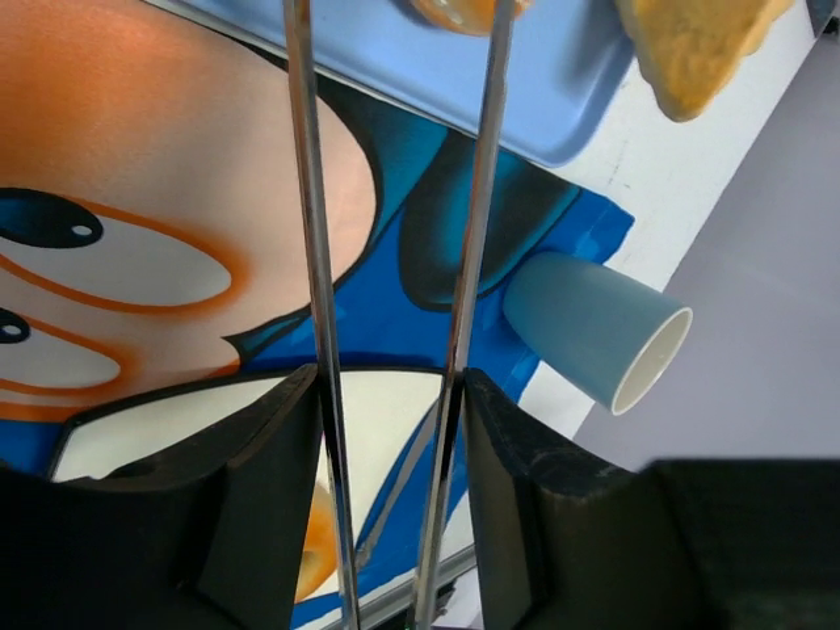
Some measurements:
In the camera image, which one lacks the other on its right side: the bread at x=692, y=42 or the small sugared bun at x=319, y=563?
the bread
To close the sideways distance to the small sugared bun at x=319, y=563, should the arm shift left or right as seen by the wrist camera?
left
Pushing the blue tray at x=572, y=51 from its right side in the image, would it travel toward the middle or the edge of the photo?
the middle
